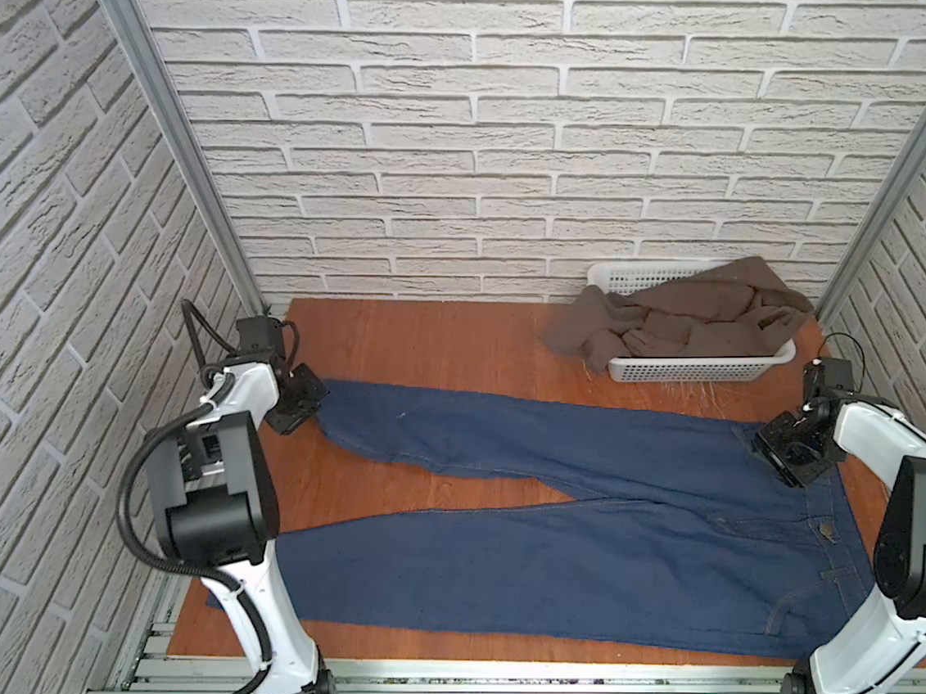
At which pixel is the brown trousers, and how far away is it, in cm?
(655, 319), 117.8 cm
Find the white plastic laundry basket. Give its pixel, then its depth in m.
(616, 280), 1.209 m
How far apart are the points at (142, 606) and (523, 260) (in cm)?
87.1
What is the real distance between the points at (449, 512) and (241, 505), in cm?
44.9
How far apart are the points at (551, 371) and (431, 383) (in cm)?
23.0
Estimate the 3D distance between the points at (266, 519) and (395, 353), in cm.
64.4
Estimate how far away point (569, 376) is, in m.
1.142
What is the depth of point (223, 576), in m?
0.558
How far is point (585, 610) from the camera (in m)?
0.858
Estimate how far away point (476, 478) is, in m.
0.994
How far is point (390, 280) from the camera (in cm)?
122.6
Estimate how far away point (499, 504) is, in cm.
96.1
